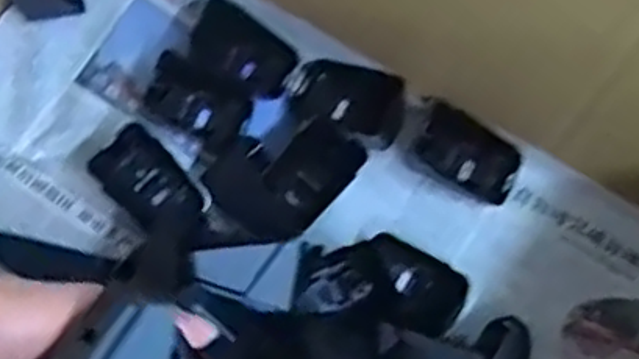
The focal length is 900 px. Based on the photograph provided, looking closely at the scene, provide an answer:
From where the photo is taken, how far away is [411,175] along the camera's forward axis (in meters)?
0.579

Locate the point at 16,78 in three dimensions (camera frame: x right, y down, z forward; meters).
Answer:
(-0.196, -0.065, 0.583)

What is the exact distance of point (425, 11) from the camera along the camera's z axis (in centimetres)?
48.3

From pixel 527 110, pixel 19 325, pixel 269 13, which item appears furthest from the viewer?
pixel 269 13

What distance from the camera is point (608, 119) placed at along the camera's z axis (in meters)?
0.492

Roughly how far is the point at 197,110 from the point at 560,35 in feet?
0.773

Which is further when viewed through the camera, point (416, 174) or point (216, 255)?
point (416, 174)

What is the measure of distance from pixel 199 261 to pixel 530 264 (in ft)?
0.707

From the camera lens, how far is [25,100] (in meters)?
0.581

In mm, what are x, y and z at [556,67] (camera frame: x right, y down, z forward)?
(122, -57, 470)

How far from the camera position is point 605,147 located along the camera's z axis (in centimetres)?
52.0

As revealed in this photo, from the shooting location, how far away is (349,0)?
1.708ft

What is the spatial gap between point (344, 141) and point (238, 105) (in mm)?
80

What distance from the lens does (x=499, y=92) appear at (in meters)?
0.517

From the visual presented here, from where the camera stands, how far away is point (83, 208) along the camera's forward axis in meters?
0.550

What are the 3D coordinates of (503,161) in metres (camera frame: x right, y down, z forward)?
(0.115, -0.011, 0.570)

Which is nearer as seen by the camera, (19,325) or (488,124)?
(19,325)

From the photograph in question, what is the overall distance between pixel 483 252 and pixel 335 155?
11.1cm

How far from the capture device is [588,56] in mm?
452

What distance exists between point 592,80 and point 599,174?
100mm

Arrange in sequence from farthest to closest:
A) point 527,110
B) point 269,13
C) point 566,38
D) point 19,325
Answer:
point 269,13 → point 527,110 → point 566,38 → point 19,325

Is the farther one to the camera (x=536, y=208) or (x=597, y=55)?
(x=536, y=208)

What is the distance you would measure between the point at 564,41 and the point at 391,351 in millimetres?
190
